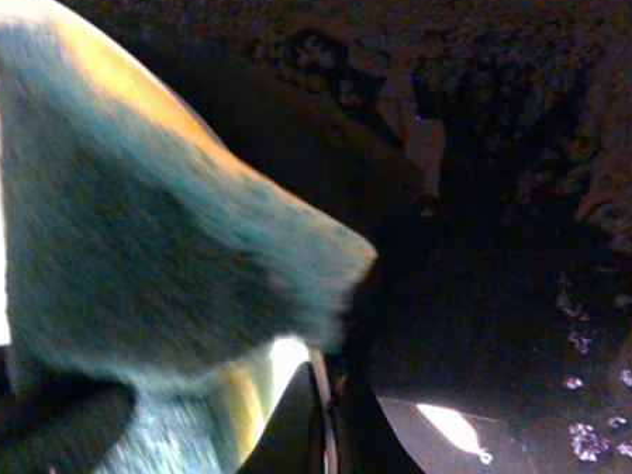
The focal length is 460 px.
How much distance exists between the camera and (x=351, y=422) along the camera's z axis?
0.07m

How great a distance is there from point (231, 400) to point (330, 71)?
0.07m

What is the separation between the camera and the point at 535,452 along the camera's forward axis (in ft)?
0.30

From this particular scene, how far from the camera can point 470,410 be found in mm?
93

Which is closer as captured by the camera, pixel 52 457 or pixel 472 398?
pixel 52 457

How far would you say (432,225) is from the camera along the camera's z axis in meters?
0.09

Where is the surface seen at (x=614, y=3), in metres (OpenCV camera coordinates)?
(0.046, -0.036, 0.069)

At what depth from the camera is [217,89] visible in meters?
0.09

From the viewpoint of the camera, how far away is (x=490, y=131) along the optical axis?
0.260 feet

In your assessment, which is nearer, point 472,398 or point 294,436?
point 294,436

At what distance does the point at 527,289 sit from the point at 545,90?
3.5 centimetres

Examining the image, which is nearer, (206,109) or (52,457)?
(52,457)

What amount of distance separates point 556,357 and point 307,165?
0.06 meters

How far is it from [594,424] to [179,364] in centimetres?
7.7

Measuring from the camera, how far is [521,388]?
0.09 m

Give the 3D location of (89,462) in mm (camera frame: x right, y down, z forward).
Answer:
(-37, 37, 74)

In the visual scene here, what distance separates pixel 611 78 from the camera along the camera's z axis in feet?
0.23

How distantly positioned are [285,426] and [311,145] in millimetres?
51

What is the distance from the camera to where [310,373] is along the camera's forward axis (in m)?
0.09

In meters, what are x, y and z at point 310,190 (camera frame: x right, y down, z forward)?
(-0.001, -0.009, 0.092)
